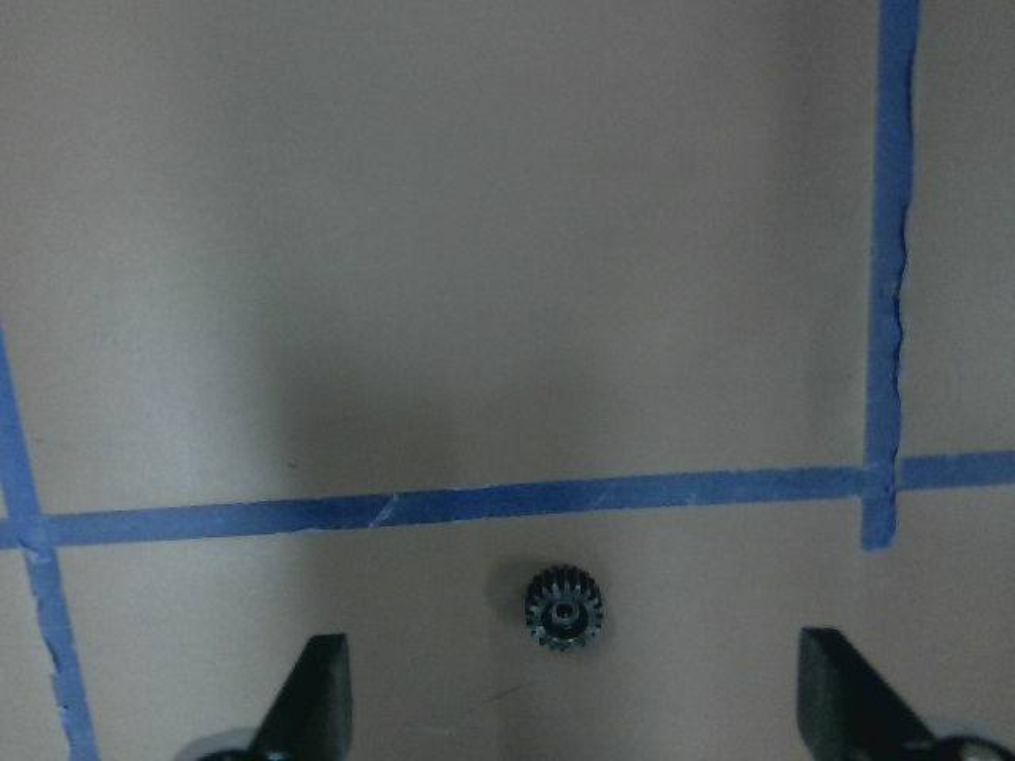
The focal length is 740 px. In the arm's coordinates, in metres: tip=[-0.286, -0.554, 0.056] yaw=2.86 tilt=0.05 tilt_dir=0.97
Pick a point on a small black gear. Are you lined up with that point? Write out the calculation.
Small black gear: at (562, 598)
Where the gripper would land: (559, 554)
Error right in the image ~ 0.000 m
Error up in the image ~ -0.011 m
Image right, in the arm's axes = (cos(yaw), sin(yaw)) = (cos(2.86), sin(2.86)) = (-0.961, 0.278)
Image up, in the arm's axes = (-sin(yaw), cos(yaw)) = (-0.278, -0.961)
Move = error right * image right + error up * image up = 0.000 * (-0.961, 0.278) + (-0.011) * (-0.278, -0.961) = (0.003, 0.011) m
Target = tip + move = (-0.286, -0.554) + (0.003, 0.011) = (-0.283, -0.543) m
Length of the move = sqrt(0.003**2 + 0.011**2) = 0.011 m
Lined up (within 0.02 m)? 0.011 < 0.02, so yes
